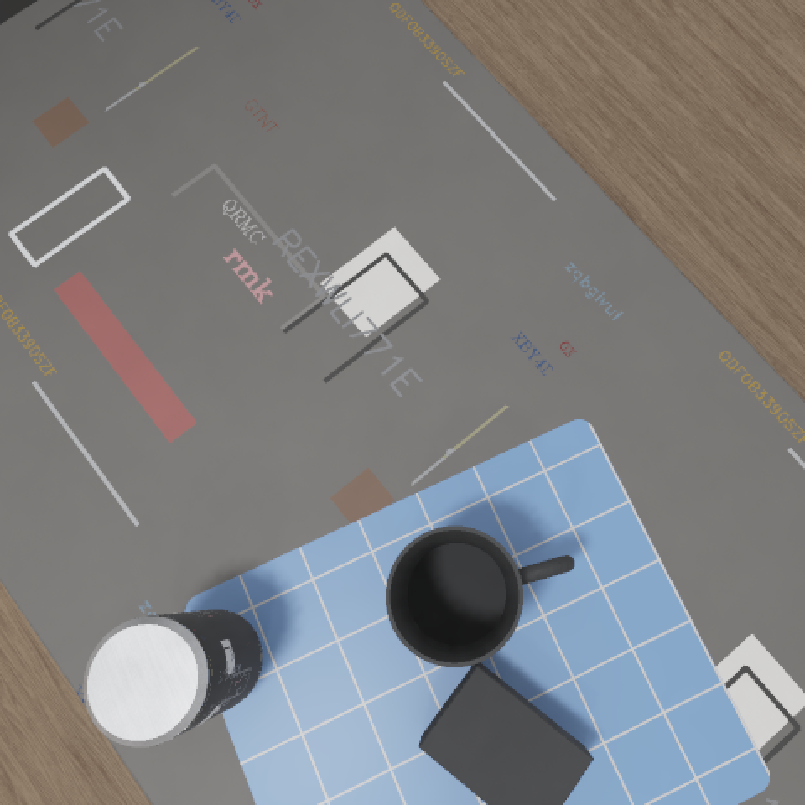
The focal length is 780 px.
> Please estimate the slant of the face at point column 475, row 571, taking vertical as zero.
90°
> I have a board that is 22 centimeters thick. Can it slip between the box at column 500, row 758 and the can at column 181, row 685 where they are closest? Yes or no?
no
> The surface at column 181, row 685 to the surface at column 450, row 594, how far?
19 centimeters
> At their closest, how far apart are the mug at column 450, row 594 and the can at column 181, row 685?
10 centimeters
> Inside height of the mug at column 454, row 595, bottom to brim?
10 centimeters
